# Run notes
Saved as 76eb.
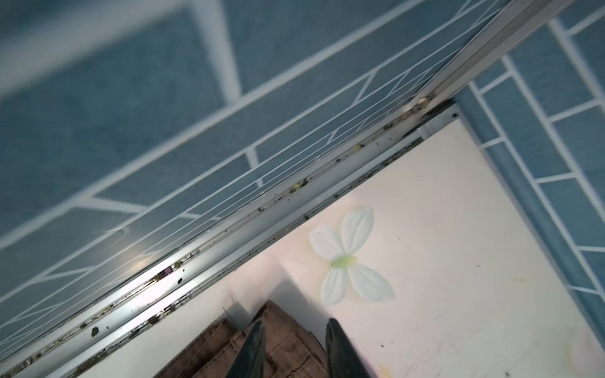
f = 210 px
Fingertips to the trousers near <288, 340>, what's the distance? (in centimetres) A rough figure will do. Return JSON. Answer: {"answer_cm": 15}
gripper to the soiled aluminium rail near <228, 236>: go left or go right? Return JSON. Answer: {"answer": "left"}
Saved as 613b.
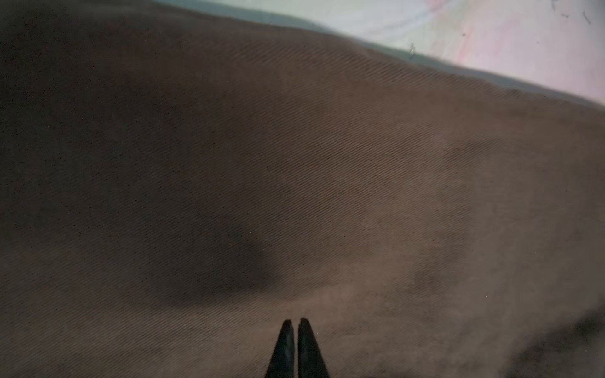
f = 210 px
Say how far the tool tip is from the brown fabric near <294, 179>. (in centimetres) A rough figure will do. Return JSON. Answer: {"answer_cm": 7}
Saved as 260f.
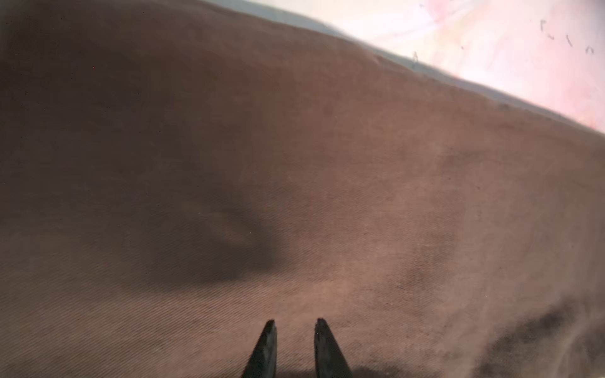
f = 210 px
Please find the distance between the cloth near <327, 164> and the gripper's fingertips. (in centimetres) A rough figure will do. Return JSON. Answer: {"answer_cm": 8}
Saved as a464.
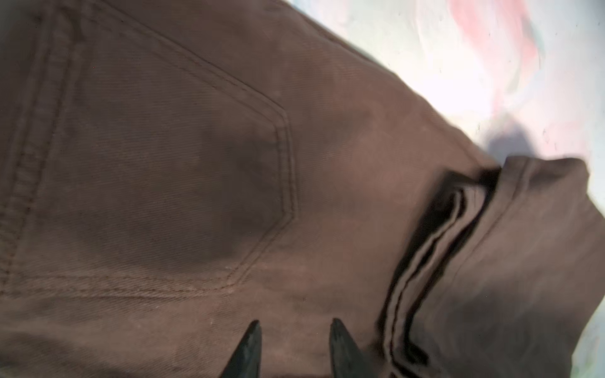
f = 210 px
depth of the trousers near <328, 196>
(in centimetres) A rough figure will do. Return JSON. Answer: {"answer_cm": 15}
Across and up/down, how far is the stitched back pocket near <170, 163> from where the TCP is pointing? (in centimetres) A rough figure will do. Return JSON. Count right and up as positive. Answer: {"right_cm": -7, "up_cm": 5}
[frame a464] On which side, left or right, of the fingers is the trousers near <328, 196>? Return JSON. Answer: {"answer": "right"}
